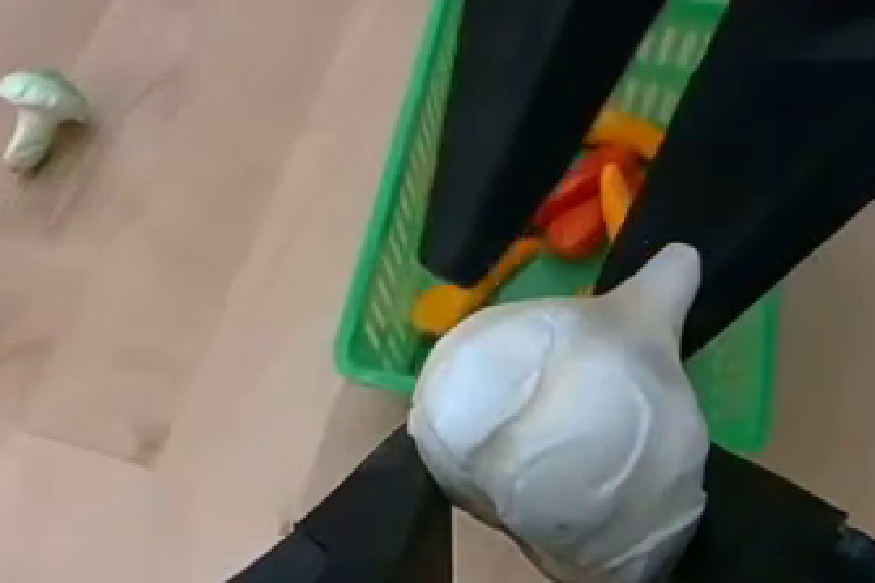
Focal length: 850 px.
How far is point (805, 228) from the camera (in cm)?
10.0
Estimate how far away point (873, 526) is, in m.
0.261
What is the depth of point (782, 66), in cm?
10.7
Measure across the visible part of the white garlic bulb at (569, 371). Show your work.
Real size: about 2.7 cm
Opposite edges: (492, 309), (701, 479)
Size in the image = sqrt((701 - 492)^2 + (479 - 309)^2) = 269 px
